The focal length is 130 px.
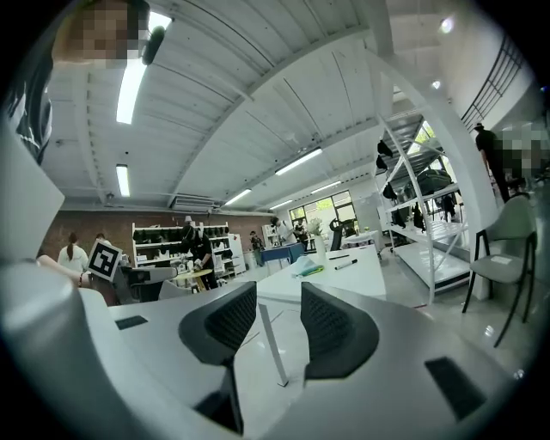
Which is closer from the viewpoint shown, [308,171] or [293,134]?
[293,134]

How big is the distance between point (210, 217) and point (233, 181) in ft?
5.757

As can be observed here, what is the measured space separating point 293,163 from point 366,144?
7.487 feet

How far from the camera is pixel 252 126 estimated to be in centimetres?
196.0

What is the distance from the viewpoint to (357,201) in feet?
15.997

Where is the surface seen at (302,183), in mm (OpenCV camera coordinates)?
(1026, -1410, 4863)

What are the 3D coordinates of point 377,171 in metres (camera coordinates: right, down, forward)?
(2.082, -0.998, 2.185)

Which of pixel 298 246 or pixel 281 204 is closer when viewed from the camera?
pixel 298 246

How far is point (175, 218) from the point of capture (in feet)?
11.538

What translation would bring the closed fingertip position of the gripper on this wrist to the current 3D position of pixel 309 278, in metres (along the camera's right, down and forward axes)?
(0.166, 0.228, 0.472)

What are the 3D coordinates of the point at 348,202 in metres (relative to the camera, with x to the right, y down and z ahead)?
(2.818, -0.687, 4.681)

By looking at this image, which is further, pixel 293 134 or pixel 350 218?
pixel 350 218

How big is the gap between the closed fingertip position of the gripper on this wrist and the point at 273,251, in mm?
2804

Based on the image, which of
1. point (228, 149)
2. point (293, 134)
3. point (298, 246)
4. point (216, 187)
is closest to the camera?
point (293, 134)

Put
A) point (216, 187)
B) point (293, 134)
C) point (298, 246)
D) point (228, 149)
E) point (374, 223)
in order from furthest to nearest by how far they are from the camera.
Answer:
point (374, 223), point (216, 187), point (298, 246), point (228, 149), point (293, 134)

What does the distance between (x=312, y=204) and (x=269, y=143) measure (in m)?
3.099

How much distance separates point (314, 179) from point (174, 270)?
5.000m

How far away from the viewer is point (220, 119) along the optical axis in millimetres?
1586

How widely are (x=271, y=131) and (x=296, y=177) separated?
229.3cm

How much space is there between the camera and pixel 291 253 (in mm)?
2584

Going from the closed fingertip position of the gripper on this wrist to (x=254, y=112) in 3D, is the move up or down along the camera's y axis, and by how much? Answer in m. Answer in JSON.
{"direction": "up", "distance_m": 1.741}

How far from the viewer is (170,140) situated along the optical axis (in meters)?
1.663

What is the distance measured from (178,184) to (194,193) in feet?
3.580

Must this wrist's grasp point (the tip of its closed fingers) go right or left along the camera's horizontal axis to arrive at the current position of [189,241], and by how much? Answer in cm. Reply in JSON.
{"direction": "left", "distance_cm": 135.7}

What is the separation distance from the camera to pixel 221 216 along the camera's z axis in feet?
15.876

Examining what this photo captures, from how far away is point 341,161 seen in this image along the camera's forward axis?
3.673m

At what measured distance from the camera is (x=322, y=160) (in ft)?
11.420
